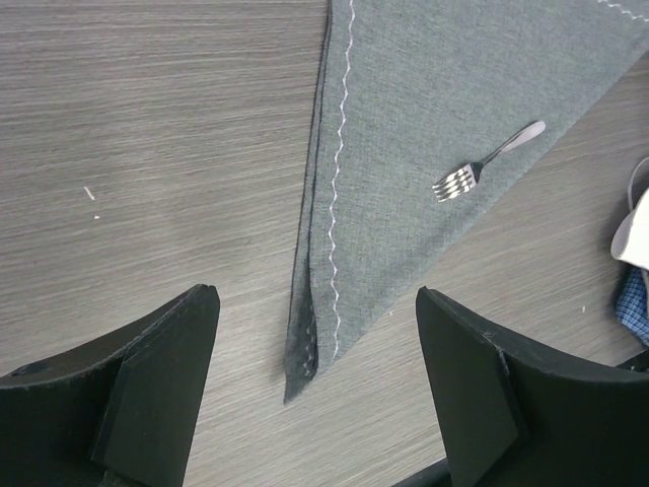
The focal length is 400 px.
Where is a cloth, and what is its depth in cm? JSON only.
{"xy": [429, 81], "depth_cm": 38.8}
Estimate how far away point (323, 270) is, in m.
0.35
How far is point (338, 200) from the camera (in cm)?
35.8
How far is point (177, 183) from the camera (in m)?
0.31
